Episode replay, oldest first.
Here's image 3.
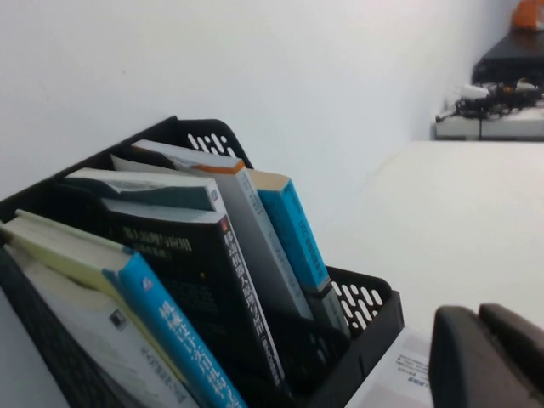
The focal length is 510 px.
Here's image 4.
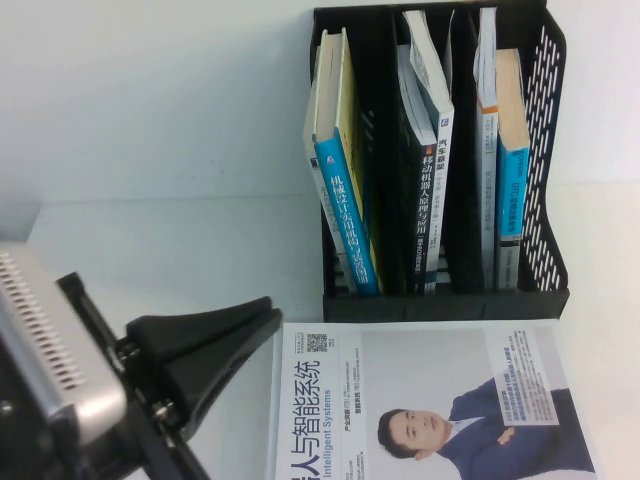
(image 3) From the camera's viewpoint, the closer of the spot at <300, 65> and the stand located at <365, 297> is the stand located at <365, 297>.
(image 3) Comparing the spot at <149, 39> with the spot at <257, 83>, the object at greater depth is the spot at <257, 83>.
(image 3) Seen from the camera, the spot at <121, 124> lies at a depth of 55.0 cm.
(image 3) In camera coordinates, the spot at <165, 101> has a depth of 59.0 cm.
